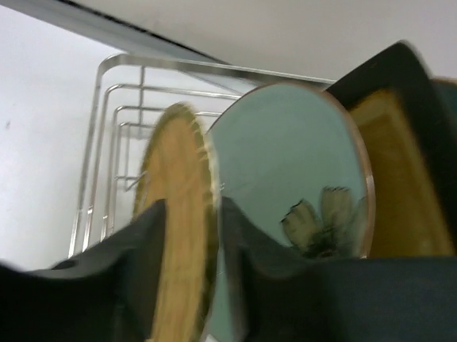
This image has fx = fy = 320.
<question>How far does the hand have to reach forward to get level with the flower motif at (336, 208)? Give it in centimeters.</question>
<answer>1.1 centimeters</answer>
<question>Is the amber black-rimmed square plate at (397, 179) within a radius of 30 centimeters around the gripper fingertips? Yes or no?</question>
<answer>yes</answer>
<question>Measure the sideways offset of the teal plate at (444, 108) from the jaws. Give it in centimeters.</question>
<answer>13.2 centimeters right</answer>
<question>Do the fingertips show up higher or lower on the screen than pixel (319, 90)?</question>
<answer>lower</answer>
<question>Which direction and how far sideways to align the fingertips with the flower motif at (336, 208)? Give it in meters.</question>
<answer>0.078 meters right</answer>
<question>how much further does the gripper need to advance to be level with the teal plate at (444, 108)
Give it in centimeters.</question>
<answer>4.6 centimeters</answer>
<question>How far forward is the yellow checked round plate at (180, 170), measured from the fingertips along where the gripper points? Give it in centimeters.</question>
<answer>3.4 centimeters</answer>
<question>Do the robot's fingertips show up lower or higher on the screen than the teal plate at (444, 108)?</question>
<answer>lower</answer>
